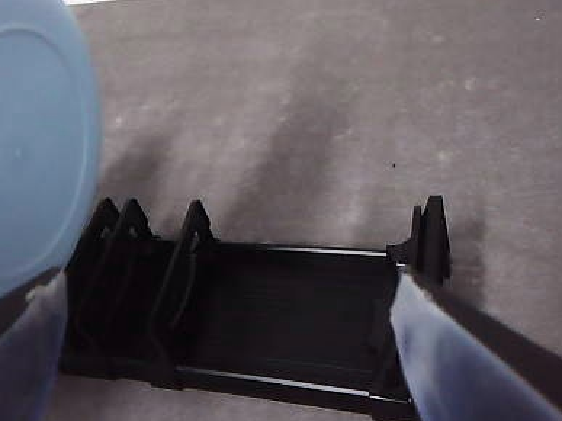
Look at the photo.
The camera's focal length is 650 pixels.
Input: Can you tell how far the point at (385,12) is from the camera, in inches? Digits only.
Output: 26.9
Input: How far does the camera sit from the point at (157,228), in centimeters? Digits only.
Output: 57.5
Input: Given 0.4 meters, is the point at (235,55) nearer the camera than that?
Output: No
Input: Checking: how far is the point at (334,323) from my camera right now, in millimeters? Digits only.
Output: 472
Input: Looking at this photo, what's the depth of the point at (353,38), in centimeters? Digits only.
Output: 67.1
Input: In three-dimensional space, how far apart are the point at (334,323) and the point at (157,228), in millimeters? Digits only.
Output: 190
